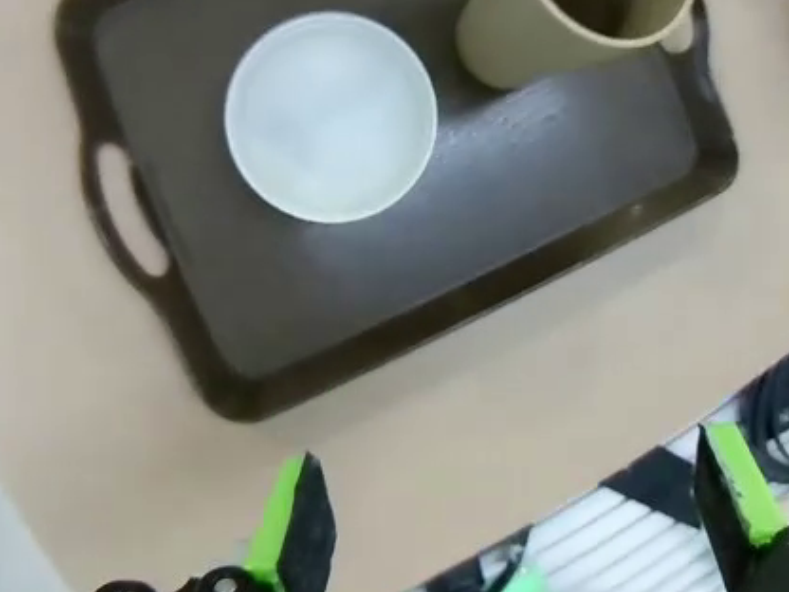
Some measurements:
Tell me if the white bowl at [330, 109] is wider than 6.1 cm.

yes

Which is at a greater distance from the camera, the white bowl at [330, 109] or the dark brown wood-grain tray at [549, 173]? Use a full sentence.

Of the pair the white bowl at [330, 109] and the dark brown wood-grain tray at [549, 173], the one farther out is the dark brown wood-grain tray.

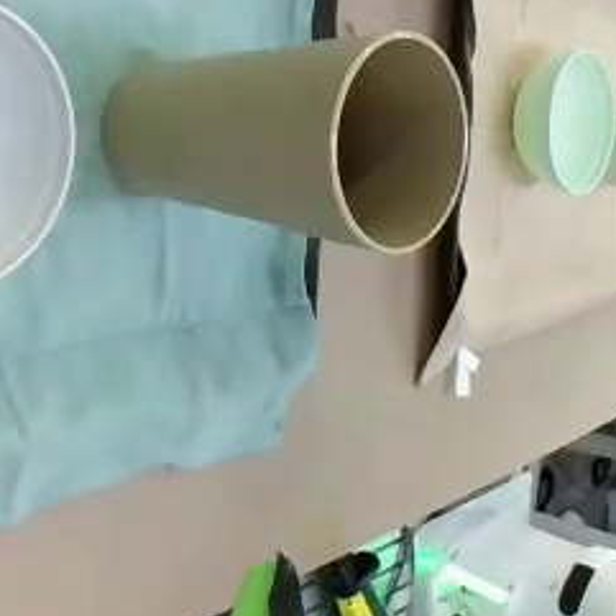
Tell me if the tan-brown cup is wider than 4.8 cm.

yes

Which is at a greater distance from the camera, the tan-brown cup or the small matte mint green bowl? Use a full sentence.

Of the pair the tan-brown cup and the small matte mint green bowl, the one farther out is the small matte mint green bowl.

